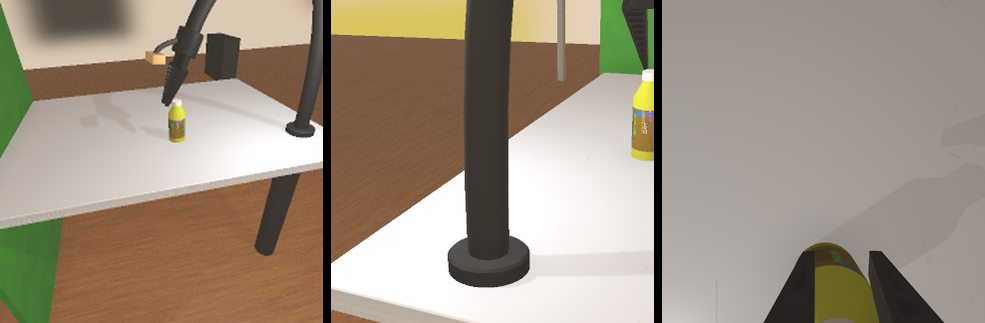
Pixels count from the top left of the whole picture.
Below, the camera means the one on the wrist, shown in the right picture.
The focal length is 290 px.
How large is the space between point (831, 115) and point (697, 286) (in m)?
0.188

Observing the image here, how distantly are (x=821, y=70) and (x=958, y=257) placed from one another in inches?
8.06

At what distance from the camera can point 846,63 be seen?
27.1 centimetres

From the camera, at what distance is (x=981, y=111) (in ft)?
0.888

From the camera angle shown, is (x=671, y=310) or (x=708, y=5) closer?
(x=671, y=310)

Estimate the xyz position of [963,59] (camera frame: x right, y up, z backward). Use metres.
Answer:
(0.129, 0.095, -0.275)

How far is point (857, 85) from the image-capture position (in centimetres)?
26.9

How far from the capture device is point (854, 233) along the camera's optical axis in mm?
254

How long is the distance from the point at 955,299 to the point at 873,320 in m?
0.144

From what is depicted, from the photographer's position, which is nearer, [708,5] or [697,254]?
[697,254]

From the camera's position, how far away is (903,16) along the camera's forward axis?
278mm

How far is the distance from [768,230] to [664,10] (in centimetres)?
22.8

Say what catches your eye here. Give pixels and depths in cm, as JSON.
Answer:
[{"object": "bottle", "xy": [840, 287], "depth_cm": 14.8}]

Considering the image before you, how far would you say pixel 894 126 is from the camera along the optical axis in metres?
0.266

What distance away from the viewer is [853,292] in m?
0.147

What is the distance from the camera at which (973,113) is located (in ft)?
0.886

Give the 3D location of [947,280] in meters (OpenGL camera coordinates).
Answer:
(0.106, -0.102, -0.253)
